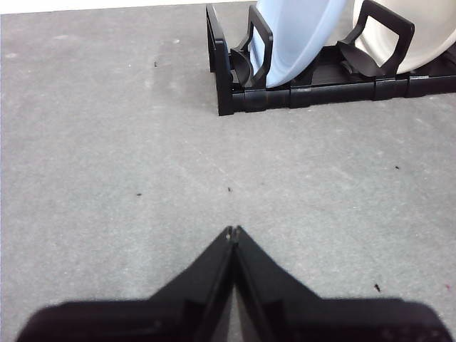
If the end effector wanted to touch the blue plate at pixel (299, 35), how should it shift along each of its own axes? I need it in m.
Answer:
In the end effector's own frame, reaching the blue plate at pixel (299, 35) takes a move of 0.069 m to the right, 0.085 m up and 0.266 m forward.
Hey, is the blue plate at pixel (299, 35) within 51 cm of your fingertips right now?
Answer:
Yes
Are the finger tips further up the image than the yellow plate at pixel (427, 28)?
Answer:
No.
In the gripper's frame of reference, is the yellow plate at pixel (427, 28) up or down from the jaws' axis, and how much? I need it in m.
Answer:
In the tool frame, the vertical correction needed to align with the yellow plate at pixel (427, 28) is 0.093 m up.
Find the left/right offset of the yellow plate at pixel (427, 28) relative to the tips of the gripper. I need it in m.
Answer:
About 0.209 m to the right, I think.
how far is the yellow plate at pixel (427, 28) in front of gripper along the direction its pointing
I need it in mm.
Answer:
The yellow plate at pixel (427, 28) is 278 mm ahead.
